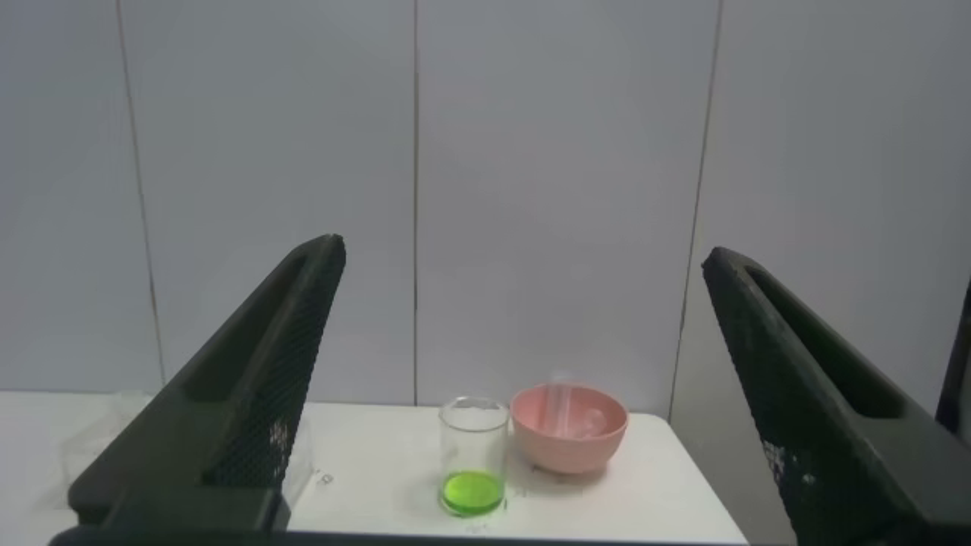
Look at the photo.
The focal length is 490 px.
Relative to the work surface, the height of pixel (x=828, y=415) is 346 mm.
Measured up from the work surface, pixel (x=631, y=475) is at 0 mm.
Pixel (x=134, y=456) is 345 mm above the work surface.
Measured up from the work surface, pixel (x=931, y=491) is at 343 mm.
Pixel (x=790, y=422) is 339 mm above the work surface.
